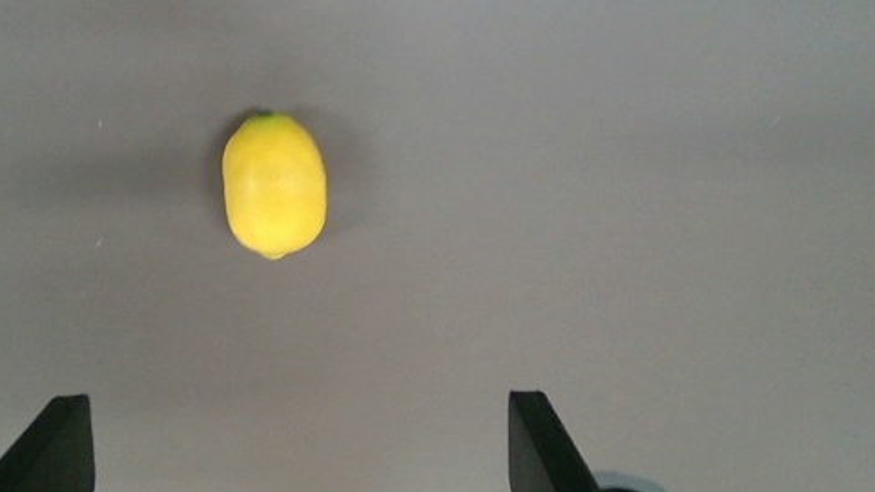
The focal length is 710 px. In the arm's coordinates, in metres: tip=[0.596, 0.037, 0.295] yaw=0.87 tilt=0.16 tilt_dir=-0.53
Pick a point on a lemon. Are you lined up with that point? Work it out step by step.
Lemon: pixel (272, 163)
Spot straight below the gripper: (312, 118)
Offset right in the image ≈ -0.023 m
Offset up in the image ≈ -0.013 m
Image right, in the arm's axes = (cos(yaw), sin(yaw)) = (cos(0.87), sin(0.87)) = (0.645, 0.764)
Image up, in the arm's axes = (-sin(yaw), cos(yaw)) = (-0.764, 0.645)
Move = offset right × image right + offset up × image up = -0.023 × (0.645, 0.764) + (-0.013) × (-0.764, 0.645) = (-0.005, -0.026) m
Goal = tip + move = (0.596, 0.037) + (-0.005, -0.026) = (0.591, 0.011) m
Distance to move = √((-0.005)² + (-0.026)²) = 0.026 m
Lined up (within 0.02 m)? 0.026 ≥ 0.02, so no
